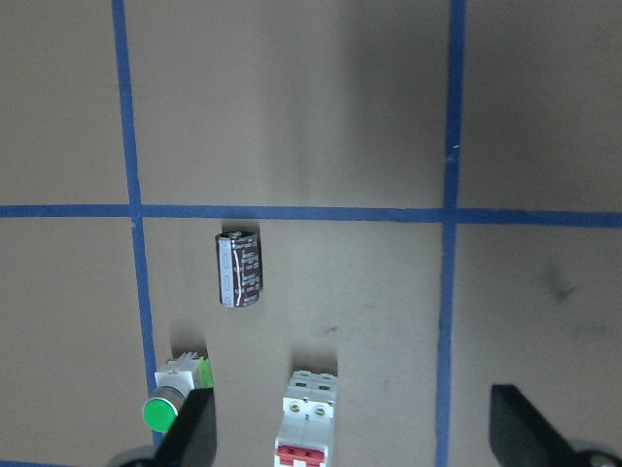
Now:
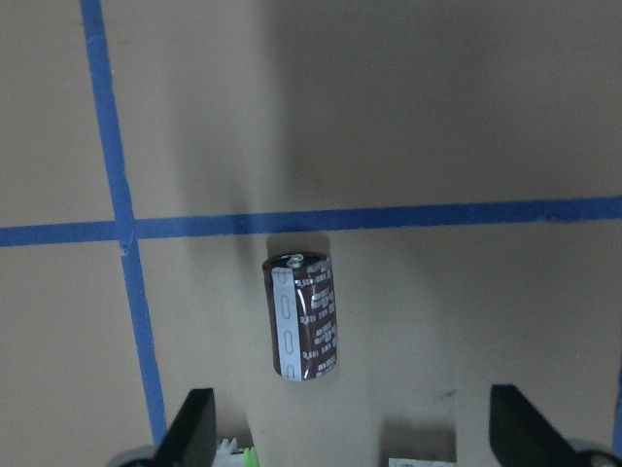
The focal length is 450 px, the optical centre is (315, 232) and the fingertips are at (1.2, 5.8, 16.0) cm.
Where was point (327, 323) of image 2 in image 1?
[252, 273]
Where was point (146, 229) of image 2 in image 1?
[148, 211]
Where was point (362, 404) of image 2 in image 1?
[277, 330]
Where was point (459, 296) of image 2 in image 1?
[338, 265]
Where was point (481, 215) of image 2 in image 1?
[350, 215]
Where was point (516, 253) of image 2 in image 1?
[372, 240]
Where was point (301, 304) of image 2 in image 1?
[235, 259]
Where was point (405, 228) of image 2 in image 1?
[306, 219]
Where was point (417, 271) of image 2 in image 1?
[312, 247]
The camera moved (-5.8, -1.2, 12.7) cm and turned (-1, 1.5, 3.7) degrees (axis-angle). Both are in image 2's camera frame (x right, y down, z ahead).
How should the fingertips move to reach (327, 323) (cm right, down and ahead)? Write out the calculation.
In image 1: (252, 273)
Lens distortion: small
Corrected for the turn = (252, 273) rotated by (1, -1.5, -3.7) degrees = (243, 270)
Disparity in x = 243 − 327 = -84 px
Pixels from centre = 243 − 315 = -72 px
Depth = (focal length × move right − pixels from centre × move ahead) ÷ disparity = (450 × (-5.8) − (-72) × 12.7) ÷ (-84) = (-2610 − (-914.4)) ÷ (-84) = -1695.6 ÷ (-84) = 20.2 cm
Right of the camera = (x − centre x) × depth ÷ focal length = (327 − 315) × 20.2 ÷ 450 = 0.5 cm
Down from the camera = (y − centre y) × depth ÷ focal length = (323 − 232) × 20.2 ÷ 450 = 4.1 cm
Offset = (right, down, depth) − fingertips = (0.5, 4.1, 20.2) − (1.2, 5.8, 16.0) = (-0.7, -1.7, 4.2) cm
Is that point where the fingertips would close? no
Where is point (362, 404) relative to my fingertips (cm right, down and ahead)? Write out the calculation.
In image 1: (277, 330)
Lens distortion: small
Corrected for the turn = (277, 330) rotated by (1, -1.5, -3.7) degrees = (271, 325)
Disparity in x = 271 − 362 = -91 px
Pixels from centre = 271 − 315 = -44 px
Depth = (focal length × move right − pixels from centre × move ahead) ÷ disparity = (450 × (-5.8) − (-44) × 12.7) ÷ (-91) = (-2610 − (-558.8)) ÷ (-91) = -2051.2 ÷ (-91) = 22.5 cm
Right of the camera = (x − centre x) × depth ÷ focal length = (362 − 315) × 22.5 ÷ 450 = 2.4 cm
Down from the camera = (y − centre y) × depth ÷ focal length = (404 − 232) × 22.5 ÷ 450 = 8.6 cm
Offset = (right, down, depth) − fingertips = (2.4, 8.6, 22.5) − (1.2, 5.8, 16.0) = (1.2, 2.8, 6.5) cm
Is that point where the fingertips would close? no
